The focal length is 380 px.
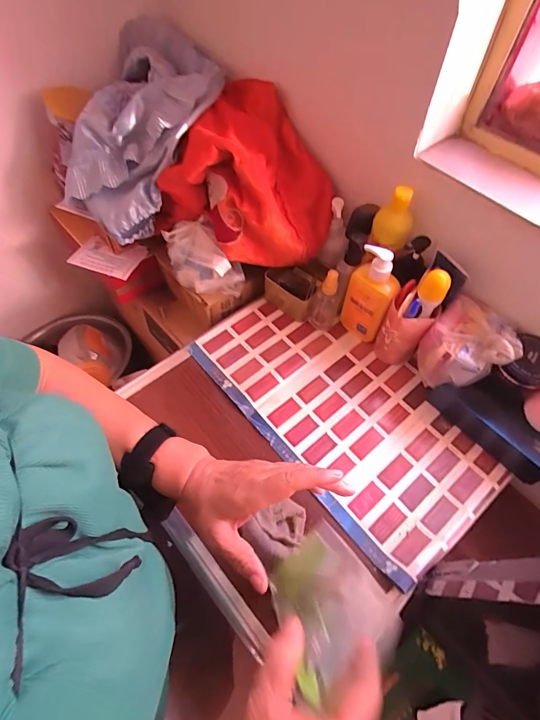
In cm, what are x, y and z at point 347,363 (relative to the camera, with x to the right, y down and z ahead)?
(13.1, 0.5, 64.4)

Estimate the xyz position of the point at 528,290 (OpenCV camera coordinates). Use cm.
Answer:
(35.3, -9.4, 52.1)

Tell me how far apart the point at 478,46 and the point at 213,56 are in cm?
51.8

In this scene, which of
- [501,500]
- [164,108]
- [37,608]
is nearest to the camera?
[37,608]

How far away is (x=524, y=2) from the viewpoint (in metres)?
0.467

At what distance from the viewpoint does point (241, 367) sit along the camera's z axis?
63.0 cm

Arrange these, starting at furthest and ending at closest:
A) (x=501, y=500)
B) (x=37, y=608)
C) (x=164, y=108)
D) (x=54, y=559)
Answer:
(x=501, y=500) > (x=164, y=108) > (x=54, y=559) > (x=37, y=608)

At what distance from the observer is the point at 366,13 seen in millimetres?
290

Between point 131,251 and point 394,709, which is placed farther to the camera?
point 131,251

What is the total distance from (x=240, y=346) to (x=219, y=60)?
48.6 centimetres

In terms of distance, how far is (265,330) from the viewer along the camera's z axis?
67.4 cm

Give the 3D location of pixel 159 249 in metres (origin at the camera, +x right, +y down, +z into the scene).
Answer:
(-0.217, -0.216, 0.748)

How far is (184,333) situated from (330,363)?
0.295m

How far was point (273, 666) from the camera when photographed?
26.1 centimetres

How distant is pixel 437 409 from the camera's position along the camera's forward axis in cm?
60.0

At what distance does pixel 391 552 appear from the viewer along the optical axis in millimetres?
495

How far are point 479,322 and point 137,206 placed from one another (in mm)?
556

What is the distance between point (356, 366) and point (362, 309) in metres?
0.097

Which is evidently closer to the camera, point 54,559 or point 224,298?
point 54,559

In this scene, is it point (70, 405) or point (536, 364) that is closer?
point (70, 405)

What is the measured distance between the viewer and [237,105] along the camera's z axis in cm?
60.6

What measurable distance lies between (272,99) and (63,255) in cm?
57.0

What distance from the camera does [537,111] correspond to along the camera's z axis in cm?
46.2
